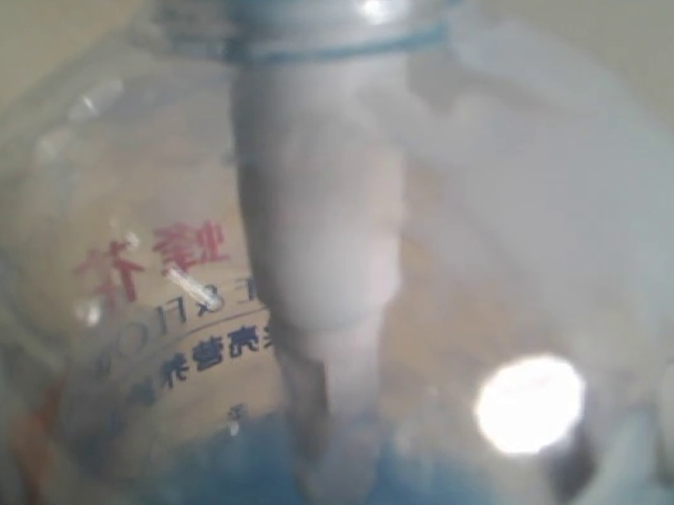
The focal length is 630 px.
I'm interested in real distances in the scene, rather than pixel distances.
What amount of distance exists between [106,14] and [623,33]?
365 millimetres

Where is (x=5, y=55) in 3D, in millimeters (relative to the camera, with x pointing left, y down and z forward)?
(222, -132, 414)

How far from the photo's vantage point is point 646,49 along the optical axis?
1.076 feet

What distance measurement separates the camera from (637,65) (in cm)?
33.3

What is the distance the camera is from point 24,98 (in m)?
0.37

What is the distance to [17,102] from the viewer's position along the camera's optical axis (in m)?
0.37

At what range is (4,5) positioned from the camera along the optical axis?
0.47 metres

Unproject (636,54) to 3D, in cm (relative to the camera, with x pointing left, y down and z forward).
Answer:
(-15.6, -10.4, 33.2)

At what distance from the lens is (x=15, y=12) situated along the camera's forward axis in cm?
46.5

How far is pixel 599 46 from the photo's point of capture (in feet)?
1.12

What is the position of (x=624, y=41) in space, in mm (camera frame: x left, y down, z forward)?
(-151, -111, 334)

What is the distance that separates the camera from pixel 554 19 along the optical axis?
35.3cm

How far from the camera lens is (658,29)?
12.70 inches
